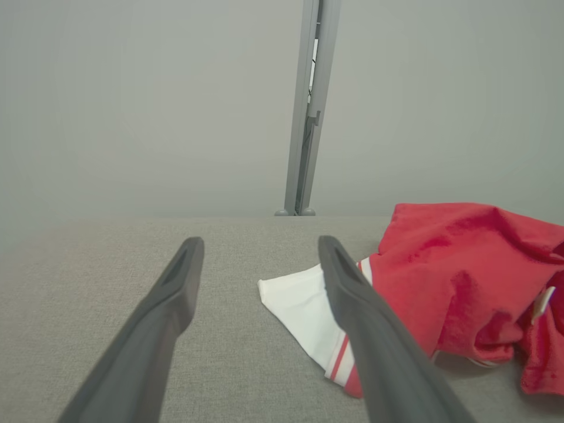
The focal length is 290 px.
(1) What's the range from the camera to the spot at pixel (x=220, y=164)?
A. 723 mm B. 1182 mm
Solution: A. 723 mm
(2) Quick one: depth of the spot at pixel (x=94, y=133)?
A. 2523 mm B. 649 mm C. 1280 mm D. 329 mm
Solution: B. 649 mm
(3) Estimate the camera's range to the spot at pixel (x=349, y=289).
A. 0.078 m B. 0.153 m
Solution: A. 0.078 m
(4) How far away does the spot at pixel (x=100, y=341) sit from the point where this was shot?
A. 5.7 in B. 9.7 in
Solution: B. 9.7 in
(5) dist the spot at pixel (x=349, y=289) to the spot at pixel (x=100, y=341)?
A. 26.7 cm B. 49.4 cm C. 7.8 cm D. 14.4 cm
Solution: A. 26.7 cm
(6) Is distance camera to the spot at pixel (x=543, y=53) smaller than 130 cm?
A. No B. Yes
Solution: B. Yes
